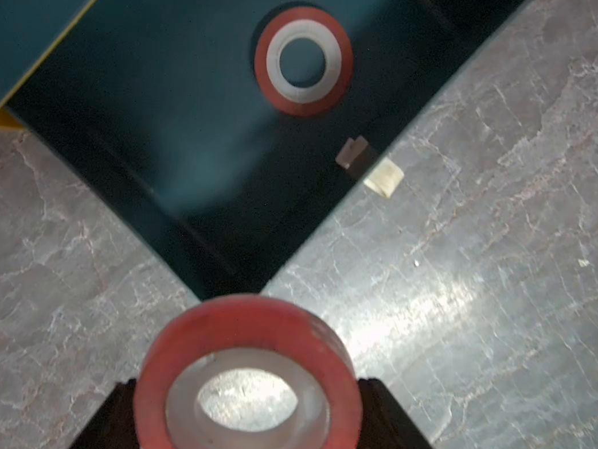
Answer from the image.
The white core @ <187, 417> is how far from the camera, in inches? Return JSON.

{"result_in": 3.7}

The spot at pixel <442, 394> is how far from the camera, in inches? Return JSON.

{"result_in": 9.9}

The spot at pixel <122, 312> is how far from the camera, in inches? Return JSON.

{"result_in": 8.7}

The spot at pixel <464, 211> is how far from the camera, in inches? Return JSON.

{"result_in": 9.3}

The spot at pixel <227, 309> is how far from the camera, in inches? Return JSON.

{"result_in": 3.3}

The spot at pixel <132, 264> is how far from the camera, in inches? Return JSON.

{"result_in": 8.5}

